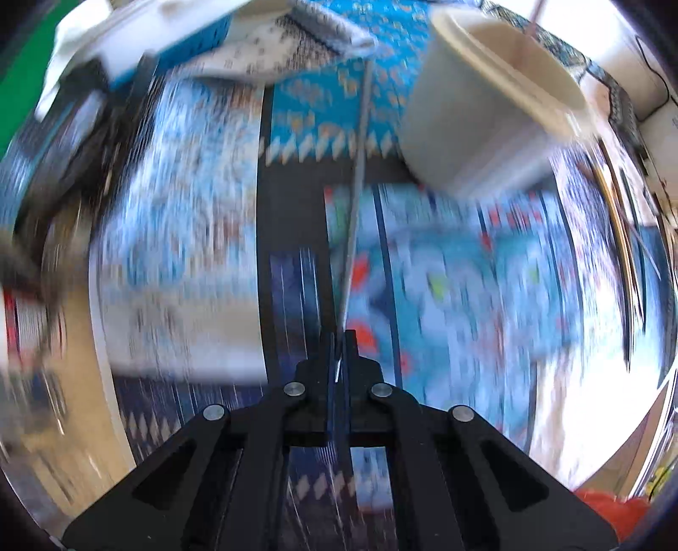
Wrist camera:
Looking through the camera, the cream cup @ (487, 106) is about 69 mm away.
The distance from the thin grey chopstick @ (358, 178) to point (554, 220) is 157 mm.
From the cream cup @ (487, 106) to point (232, 385) it is 168 mm.
The range from the camera to the thin grey chopstick @ (358, 178) is 141 mm.
In this image, the depth of point (475, 199) is roughly 135 mm.
